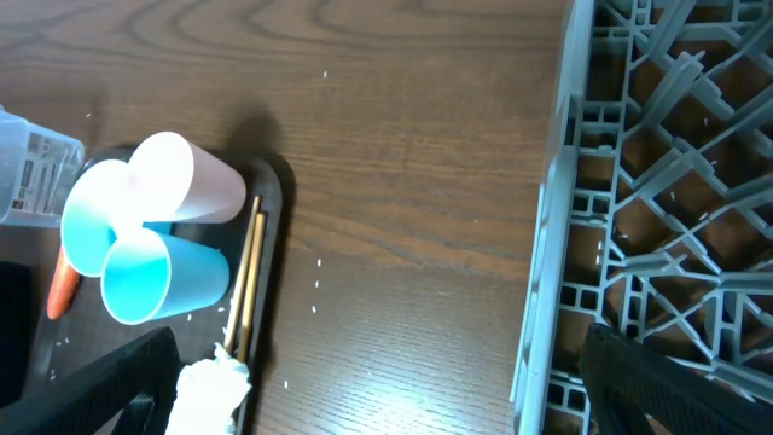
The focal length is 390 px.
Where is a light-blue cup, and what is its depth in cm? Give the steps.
Location: (149, 295)
Endpoints: (152, 231), (173, 315)
Apparent span = sqrt((173 - 152)^2 + (315 - 231)^2) = 87 px
Real span: about 7.1 cm
Depth = focal length * real span / apparent span = 390 * 7.1 / 87 = 31.8 cm
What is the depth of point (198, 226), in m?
0.41
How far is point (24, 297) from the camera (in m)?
0.48
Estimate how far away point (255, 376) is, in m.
0.36
